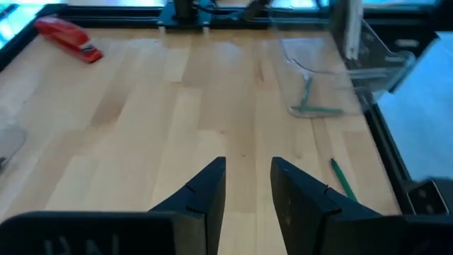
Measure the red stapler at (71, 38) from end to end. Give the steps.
True size ~ 16.7 cm
Opposite edges: (39, 18), (101, 56)
Size in the image = sqrt((101 - 39)**2 + (56 - 18)**2) = 73 px
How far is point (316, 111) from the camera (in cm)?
39.8
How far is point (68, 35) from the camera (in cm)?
46.4
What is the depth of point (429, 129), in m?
1.45
